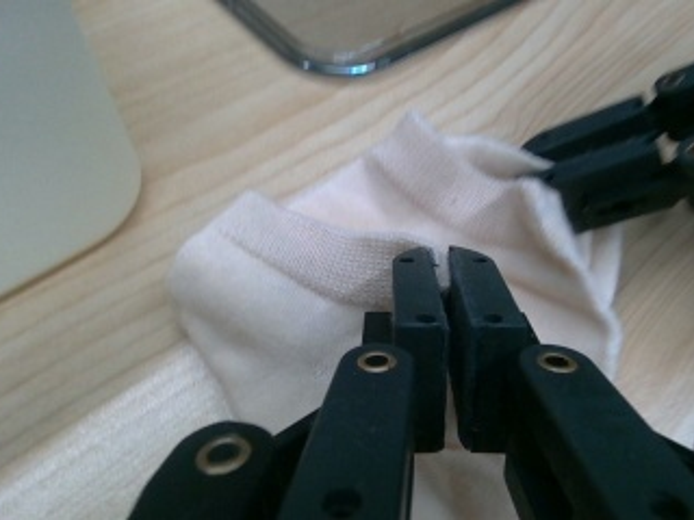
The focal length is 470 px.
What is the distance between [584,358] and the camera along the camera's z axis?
2.61 inches

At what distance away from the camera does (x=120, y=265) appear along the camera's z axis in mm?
142

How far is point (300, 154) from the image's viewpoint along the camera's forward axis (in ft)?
0.542

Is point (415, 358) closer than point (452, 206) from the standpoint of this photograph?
Yes

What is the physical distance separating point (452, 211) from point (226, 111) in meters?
0.095

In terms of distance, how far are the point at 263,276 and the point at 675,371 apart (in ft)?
0.389

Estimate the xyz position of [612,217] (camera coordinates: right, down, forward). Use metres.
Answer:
(0.075, -0.012, 0.126)

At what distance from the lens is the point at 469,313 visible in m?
0.077

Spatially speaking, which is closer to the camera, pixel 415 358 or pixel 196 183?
pixel 415 358

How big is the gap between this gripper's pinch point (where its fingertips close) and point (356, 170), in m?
0.043

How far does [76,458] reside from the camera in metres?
0.116

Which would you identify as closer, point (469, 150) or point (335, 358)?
point (335, 358)

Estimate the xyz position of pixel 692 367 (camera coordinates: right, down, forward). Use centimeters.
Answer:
(10.1, 3.1, 12.7)

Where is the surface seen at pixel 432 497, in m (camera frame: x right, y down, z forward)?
(0.018, 0.049, 0.094)

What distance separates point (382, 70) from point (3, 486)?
0.571ft

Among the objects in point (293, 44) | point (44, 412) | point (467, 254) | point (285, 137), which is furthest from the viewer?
point (293, 44)

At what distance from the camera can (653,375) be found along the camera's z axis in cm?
12.6

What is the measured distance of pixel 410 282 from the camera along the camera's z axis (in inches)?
3.54

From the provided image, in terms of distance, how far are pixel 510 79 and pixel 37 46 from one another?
0.161m

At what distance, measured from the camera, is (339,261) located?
4.17 inches

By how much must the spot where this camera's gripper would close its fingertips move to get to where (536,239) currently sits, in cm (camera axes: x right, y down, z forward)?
(2.9, -1.3, 0.8)

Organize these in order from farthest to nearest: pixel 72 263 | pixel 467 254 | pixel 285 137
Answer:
pixel 285 137 → pixel 72 263 → pixel 467 254

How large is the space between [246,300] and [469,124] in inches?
4.58

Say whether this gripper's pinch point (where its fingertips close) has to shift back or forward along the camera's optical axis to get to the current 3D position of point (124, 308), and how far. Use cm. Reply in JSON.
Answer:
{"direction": "forward", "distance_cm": 2.3}

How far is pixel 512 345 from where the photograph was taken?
0.239ft

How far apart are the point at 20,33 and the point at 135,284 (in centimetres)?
6.8

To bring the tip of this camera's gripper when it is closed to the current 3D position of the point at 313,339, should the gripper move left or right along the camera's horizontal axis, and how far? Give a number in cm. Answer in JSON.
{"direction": "left", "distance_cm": 2.8}
